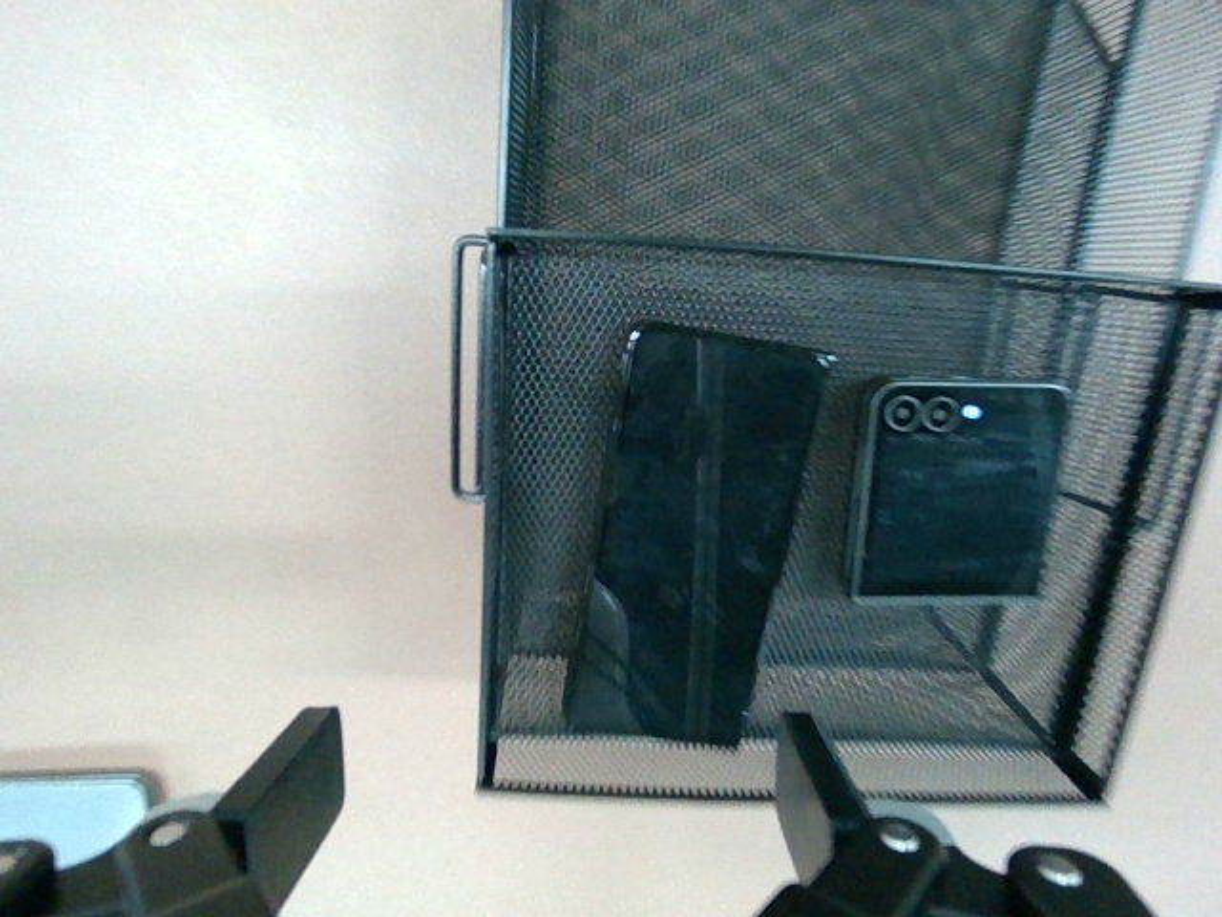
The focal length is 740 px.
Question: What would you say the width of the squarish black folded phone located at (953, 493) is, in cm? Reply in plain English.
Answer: Measured across, the squarish black folded phone located at (953, 493) comes to 7.3 centimeters.

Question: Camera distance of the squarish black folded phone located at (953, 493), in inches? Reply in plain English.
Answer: The distance between the lens and the squarish black folded phone located at (953, 493) is 10.2 inches.

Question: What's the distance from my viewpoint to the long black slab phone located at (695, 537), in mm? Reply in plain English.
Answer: The camera sees the long black slab phone located at (695, 537) at a depth of 262 millimeters.

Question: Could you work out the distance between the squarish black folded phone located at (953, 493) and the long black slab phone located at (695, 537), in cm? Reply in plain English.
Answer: Going straight from the squarish black folded phone located at (953, 493) to the long black slab phone located at (695, 537) covers 9.2 centimeters.

